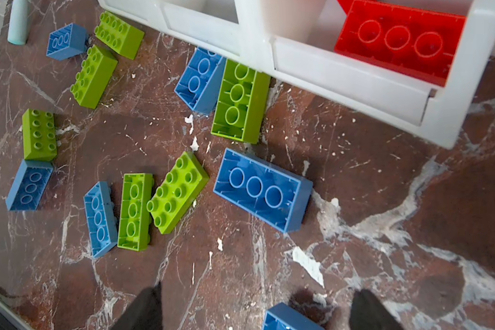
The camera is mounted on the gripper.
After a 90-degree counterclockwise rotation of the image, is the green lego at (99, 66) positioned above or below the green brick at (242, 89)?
below
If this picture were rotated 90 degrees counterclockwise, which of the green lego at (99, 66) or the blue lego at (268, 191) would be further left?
the green lego
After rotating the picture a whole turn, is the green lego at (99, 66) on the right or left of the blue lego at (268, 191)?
left
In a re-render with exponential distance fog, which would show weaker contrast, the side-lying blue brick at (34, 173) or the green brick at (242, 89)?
the side-lying blue brick
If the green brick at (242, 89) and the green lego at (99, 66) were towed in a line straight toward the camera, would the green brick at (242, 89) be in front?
yes
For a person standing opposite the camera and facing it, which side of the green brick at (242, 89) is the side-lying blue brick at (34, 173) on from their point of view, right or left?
right
